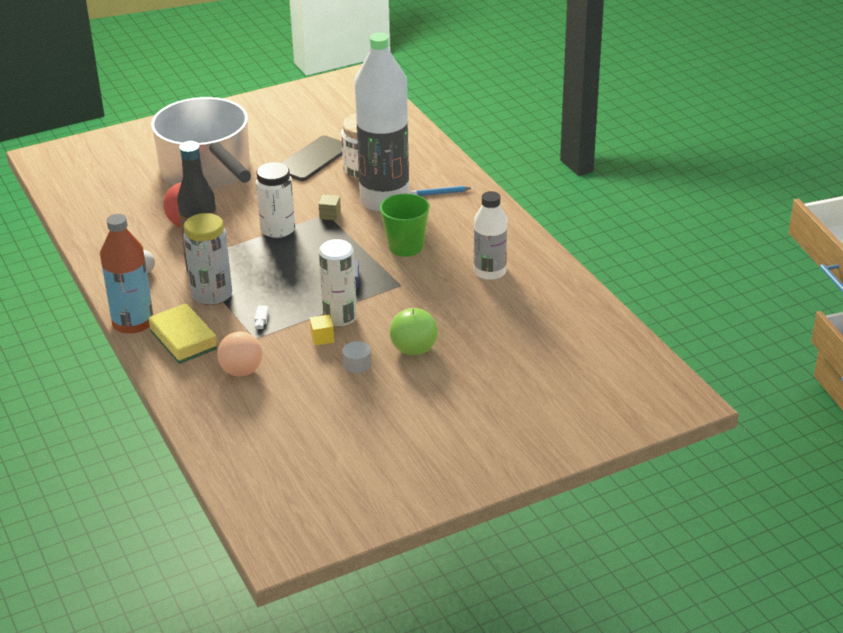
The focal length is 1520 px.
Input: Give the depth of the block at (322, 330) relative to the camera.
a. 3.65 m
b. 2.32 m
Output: b
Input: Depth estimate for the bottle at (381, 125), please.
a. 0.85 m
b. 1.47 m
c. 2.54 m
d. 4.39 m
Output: c
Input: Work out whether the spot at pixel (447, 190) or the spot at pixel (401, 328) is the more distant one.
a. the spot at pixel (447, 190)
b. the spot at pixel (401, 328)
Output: a
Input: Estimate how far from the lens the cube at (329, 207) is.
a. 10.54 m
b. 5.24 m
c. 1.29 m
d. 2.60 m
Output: d
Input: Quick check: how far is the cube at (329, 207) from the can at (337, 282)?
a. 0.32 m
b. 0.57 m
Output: a
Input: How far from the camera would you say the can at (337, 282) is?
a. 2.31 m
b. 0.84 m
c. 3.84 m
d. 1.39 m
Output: a
